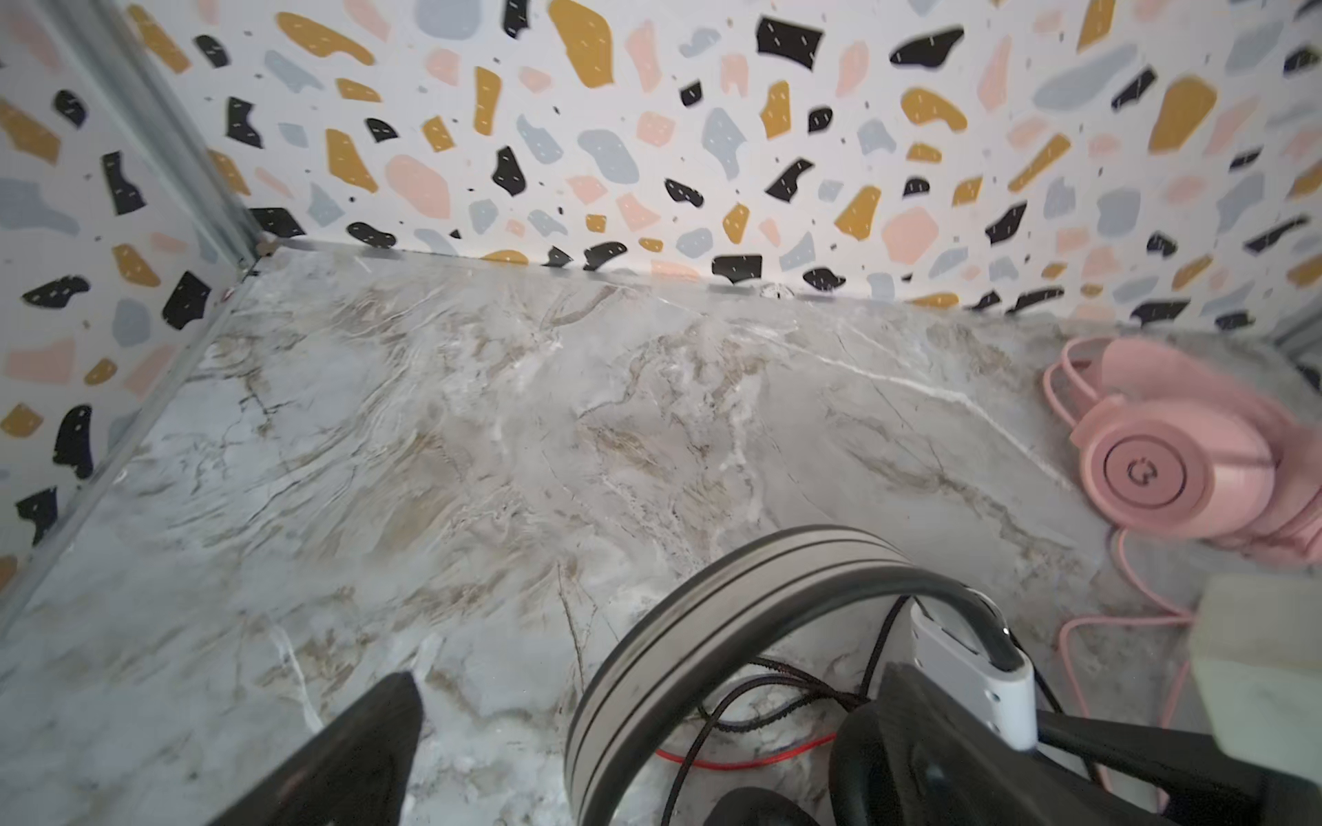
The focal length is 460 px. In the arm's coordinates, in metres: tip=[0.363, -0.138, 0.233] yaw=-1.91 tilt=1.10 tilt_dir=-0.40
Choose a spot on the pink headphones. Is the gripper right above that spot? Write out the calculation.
Pink headphones: at (1200, 462)
Where the gripper would land: (604, 766)
Error right in the image ≈ 0.399 m
Error up in the image ≈ 0.158 m
Image right, in the arm's axes = (cos(yaw), sin(yaw)) = (cos(-1.91), sin(-1.91)) = (-0.333, -0.943)
Image up, in the arm's axes = (-sin(yaw), cos(yaw)) = (0.943, -0.333)
Move = error right * image right + error up * image up = 0.399 * (-0.333, -0.943) + 0.158 * (0.943, -0.333) = (0.016, -0.429) m
Goal = tip + move = (0.363, -0.138) + (0.016, -0.429) = (0.379, -0.567) m
Distance to move = sqrt(0.016^2 + (-0.429)^2) = 0.429 m
Lined up (within 0.02 m)? 0.429 >= 0.02, so no
